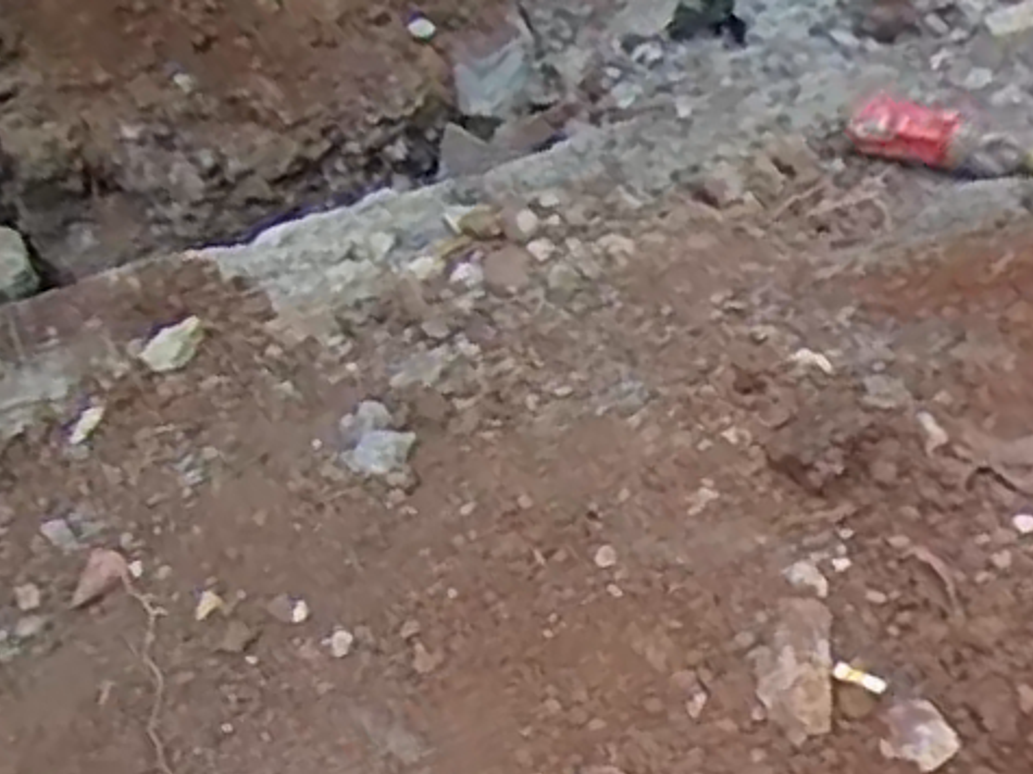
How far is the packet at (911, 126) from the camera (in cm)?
134.2
